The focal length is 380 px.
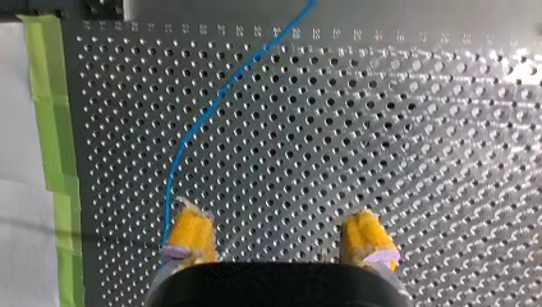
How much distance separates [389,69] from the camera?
1.240 ft

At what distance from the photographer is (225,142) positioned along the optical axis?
0.437 metres

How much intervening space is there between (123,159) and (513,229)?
0.441 meters

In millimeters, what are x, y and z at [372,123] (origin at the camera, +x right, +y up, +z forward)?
(103, 42, 395)

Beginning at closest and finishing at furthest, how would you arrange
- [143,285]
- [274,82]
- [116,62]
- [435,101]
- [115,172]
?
1. [435,101]
2. [274,82]
3. [116,62]
4. [115,172]
5. [143,285]

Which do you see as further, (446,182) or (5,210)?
(5,210)

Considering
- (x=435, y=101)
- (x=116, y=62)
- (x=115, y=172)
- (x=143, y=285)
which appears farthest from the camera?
(x=143, y=285)

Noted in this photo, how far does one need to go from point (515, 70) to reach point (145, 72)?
376mm

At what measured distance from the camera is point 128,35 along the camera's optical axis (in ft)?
1.401

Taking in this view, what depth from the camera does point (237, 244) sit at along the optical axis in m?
0.474

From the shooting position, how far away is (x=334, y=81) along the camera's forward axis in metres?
0.396

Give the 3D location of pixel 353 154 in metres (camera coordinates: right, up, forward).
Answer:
(0.086, 0.011, 0.409)

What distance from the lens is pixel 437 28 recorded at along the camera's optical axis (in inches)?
14.13

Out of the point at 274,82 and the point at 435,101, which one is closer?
the point at 435,101

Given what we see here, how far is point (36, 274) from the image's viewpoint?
56.5cm

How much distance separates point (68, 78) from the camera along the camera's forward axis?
0.459 meters

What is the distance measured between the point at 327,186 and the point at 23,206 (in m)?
0.421

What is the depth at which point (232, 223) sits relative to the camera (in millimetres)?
464

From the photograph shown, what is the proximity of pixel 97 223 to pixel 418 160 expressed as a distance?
40.4 cm

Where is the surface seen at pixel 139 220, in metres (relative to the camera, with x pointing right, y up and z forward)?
(-0.169, -0.072, 0.492)

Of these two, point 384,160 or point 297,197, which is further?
point 297,197

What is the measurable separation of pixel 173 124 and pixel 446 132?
0.972 ft

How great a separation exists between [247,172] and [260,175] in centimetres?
1.5
